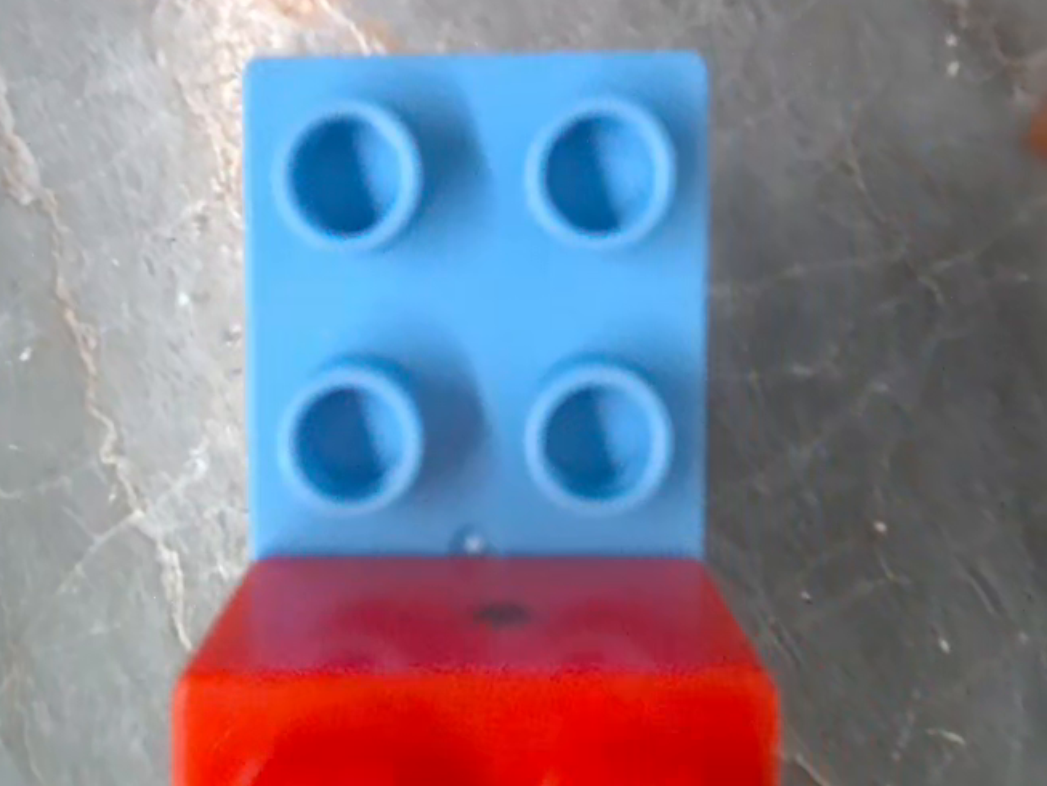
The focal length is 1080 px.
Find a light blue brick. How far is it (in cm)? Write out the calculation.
Position in the image: (472, 311)
Edges: (247, 305), (706, 305)
Size in pixels = 706 - 247 = 459 px
Physical size ≈ 3.1 cm
Depth = focal length × physical size / size in pixels = 1080 × 3.1 / 459 = 7.3 cm
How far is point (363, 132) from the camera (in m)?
0.072
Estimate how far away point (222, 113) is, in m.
0.165
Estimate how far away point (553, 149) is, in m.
0.073
